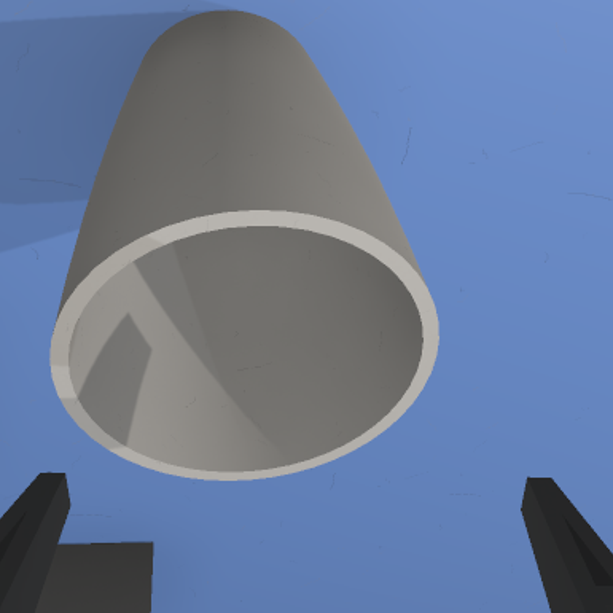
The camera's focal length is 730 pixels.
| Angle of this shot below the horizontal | 46° |
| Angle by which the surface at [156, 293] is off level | 86° |
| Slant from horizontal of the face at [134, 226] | 89° |
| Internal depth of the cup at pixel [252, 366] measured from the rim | 10 cm |
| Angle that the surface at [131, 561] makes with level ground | 90° |
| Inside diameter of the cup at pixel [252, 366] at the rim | 6 cm |
